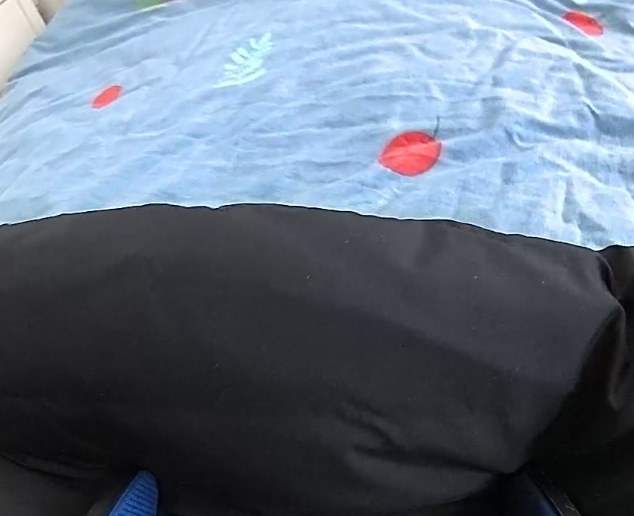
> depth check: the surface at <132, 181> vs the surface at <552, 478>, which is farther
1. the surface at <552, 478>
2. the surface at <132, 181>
2
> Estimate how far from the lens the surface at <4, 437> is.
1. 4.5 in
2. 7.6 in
1
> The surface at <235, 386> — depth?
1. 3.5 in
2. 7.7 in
1
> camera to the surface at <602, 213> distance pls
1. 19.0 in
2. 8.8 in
2
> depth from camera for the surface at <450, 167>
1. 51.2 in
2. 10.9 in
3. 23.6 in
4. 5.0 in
2
